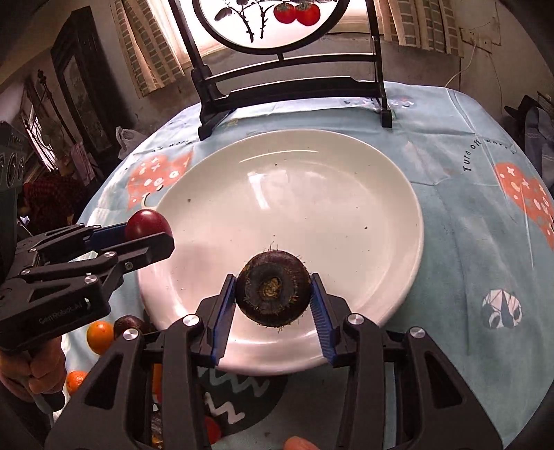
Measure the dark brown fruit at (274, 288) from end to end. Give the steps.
Real size ~ 4.1 cm
Endpoints: (253, 320), (295, 257)
Size in the image = sqrt((295 - 253)**2 + (320 - 257)**2) = 76 px
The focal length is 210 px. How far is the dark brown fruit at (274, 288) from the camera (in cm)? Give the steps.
Distance from the camera = focal length * real size / size in the image = 210 * 4.1 / 76 = 11.3 cm
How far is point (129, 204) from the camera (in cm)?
29.8
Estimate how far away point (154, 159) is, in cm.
36.1
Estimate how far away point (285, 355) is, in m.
0.11
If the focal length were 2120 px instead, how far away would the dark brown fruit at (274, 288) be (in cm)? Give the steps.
Distance from the camera = focal length * real size / size in the image = 2120 * 4.1 / 76 = 114.4 cm
